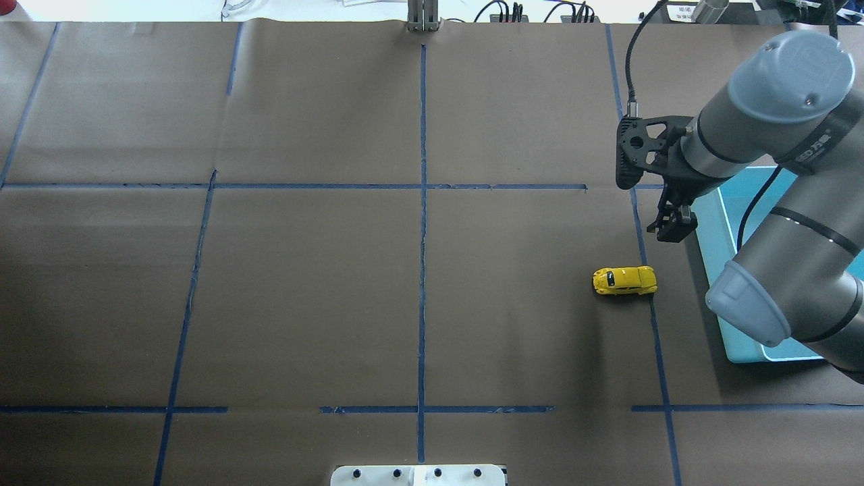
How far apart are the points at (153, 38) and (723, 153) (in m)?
1.112
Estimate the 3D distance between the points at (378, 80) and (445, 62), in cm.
14.9
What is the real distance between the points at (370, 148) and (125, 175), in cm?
46.7
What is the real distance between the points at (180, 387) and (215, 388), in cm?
5.7
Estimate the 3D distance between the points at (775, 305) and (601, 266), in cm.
42.9
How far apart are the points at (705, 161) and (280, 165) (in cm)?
71.5
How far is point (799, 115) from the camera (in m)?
0.385
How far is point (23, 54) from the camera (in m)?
0.988
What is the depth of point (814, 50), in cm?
37.9
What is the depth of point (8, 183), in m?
0.891
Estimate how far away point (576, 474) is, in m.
0.728
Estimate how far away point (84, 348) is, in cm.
78.8
